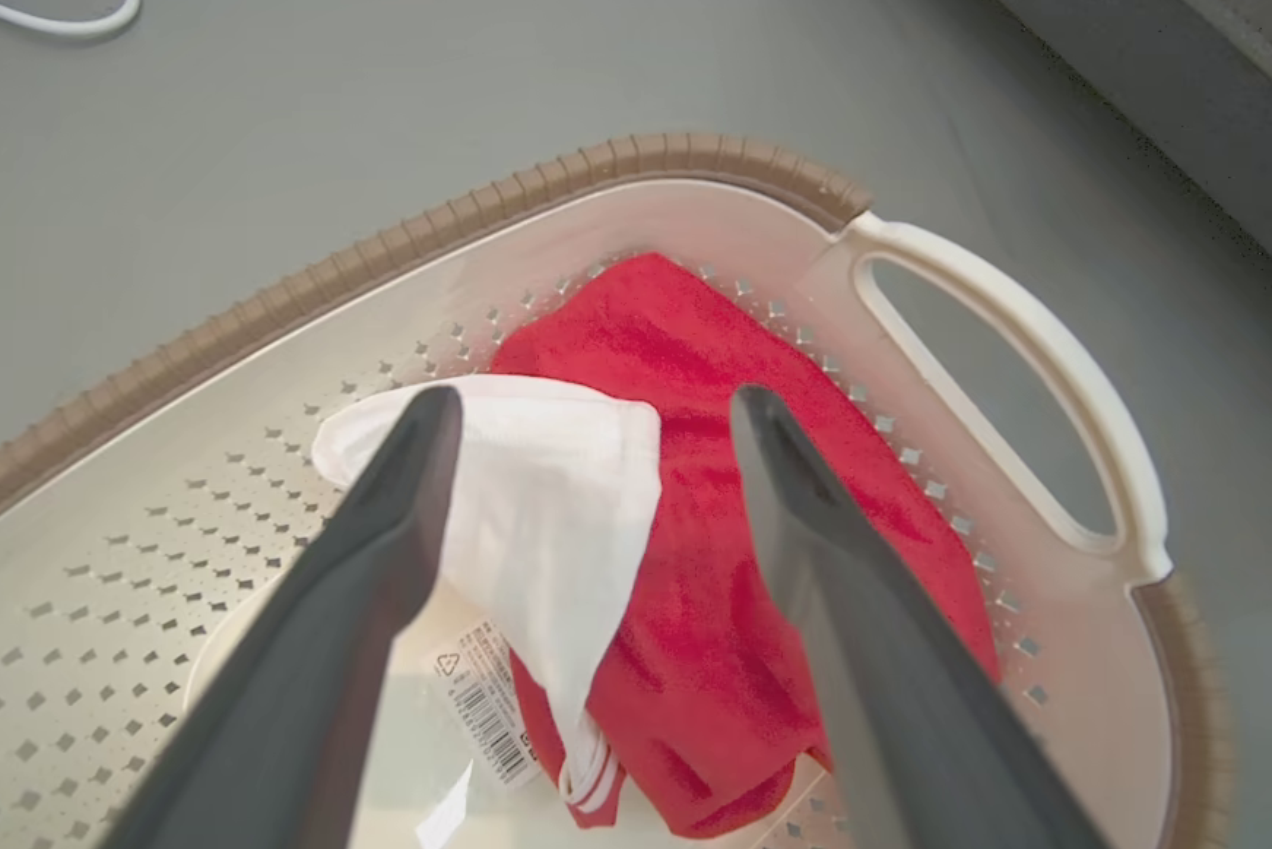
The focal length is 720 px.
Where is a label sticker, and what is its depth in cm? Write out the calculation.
Pixel: (468, 665)
Edge pixels: (457, 639), (536, 774)
Span in the image = sqrt((536 - 457)^2 + (774 - 639)^2) = 156 px
Actual span: about 5.9 cm
Depth = focal length * actual span / span in the image = 720 * 5.9 / 156 = 27.2 cm
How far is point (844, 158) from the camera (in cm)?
39.1
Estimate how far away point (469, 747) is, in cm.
27.1
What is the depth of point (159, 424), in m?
0.173
